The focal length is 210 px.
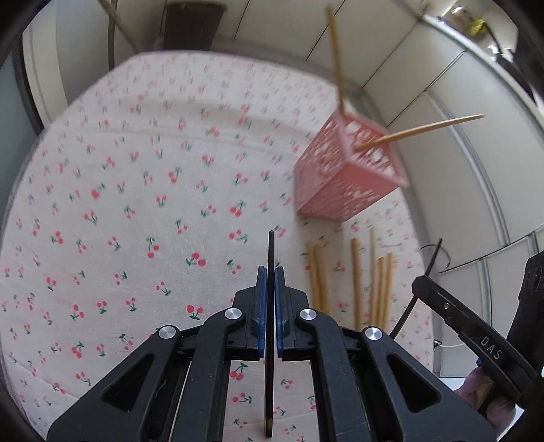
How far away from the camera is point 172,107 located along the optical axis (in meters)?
0.23

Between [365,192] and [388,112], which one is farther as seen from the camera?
[388,112]

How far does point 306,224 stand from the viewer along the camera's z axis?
0.23 m

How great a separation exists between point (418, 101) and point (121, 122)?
107.0 centimetres

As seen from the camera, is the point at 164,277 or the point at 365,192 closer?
the point at 164,277

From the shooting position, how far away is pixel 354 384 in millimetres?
44

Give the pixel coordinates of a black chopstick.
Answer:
(270, 306)

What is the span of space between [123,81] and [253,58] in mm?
898

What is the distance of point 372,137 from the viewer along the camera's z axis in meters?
0.20

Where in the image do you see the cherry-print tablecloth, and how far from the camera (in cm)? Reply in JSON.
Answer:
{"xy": [136, 204], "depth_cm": 17.0}

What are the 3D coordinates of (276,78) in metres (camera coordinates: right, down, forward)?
(0.009, -0.273, 0.332)

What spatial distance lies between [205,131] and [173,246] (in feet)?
0.47

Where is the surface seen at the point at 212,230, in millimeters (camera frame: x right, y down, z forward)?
(-55, 7, 190)

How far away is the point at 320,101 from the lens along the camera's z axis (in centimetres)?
34.9

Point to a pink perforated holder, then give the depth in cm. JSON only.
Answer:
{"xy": [343, 173], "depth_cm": 16.1}

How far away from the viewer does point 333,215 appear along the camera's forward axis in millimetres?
235

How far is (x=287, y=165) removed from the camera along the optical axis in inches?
10.04

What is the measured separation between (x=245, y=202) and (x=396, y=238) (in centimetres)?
23.5

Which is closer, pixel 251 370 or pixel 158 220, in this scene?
pixel 251 370

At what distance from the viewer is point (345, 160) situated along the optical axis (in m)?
0.15
